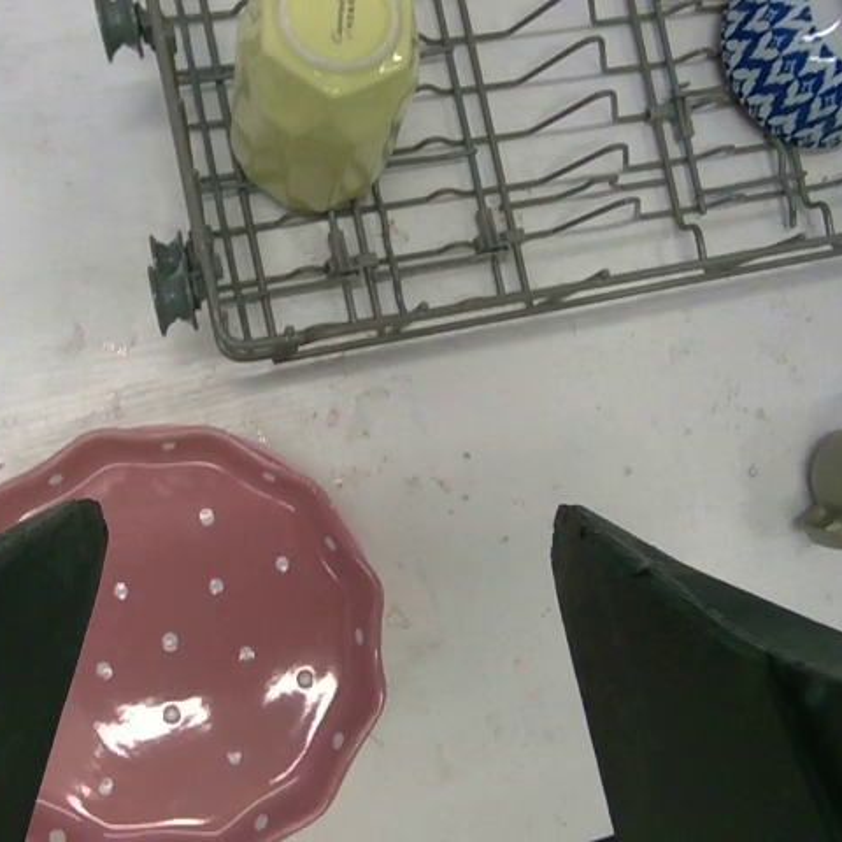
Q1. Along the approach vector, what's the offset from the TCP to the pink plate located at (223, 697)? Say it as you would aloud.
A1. Forty millimetres

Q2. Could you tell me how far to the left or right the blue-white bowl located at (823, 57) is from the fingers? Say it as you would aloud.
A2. Right two hundred fifty-three millimetres

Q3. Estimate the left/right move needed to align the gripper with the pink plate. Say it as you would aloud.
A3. Left fifty-three millimetres

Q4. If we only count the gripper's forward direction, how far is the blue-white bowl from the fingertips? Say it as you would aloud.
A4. Three hundred twenty-nine millimetres

